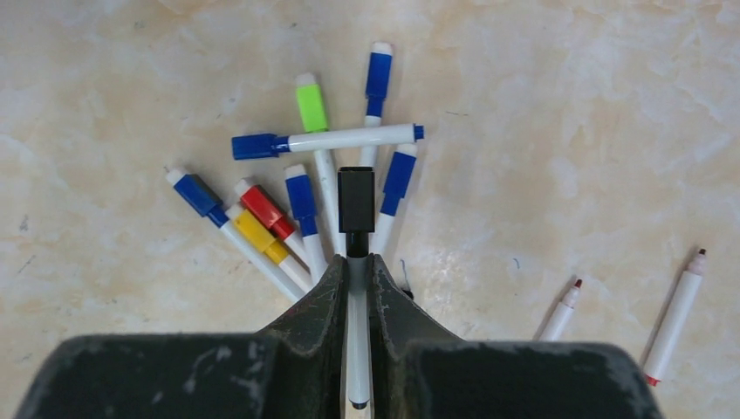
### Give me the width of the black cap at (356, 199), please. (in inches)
About 0.5 inches.

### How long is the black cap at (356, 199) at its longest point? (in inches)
About 1.3 inches.

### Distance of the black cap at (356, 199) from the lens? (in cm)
About 13.4 centimetres.

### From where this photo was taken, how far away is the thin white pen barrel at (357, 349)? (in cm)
About 13.5 centimetres.

